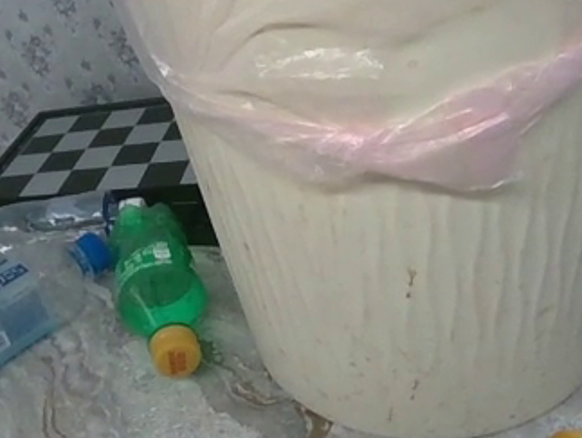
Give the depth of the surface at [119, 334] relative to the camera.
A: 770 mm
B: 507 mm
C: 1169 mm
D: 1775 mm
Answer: B
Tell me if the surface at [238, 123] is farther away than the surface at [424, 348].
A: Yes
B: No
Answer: B
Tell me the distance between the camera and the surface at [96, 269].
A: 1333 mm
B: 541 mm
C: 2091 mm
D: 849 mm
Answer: B
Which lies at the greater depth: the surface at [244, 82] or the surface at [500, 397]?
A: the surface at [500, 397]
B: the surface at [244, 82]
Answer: A
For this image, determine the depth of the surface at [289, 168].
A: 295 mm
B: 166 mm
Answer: A
